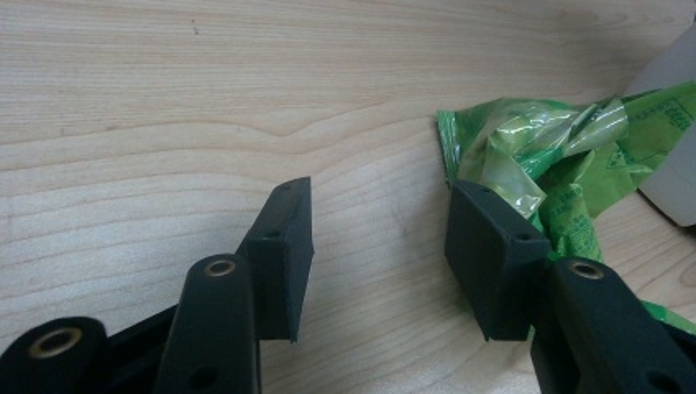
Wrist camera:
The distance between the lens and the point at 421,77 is 20.5 centimeters.
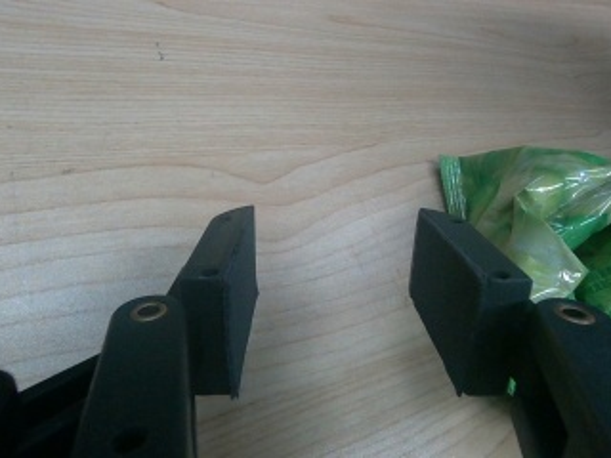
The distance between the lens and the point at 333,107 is 19.0 centimeters.
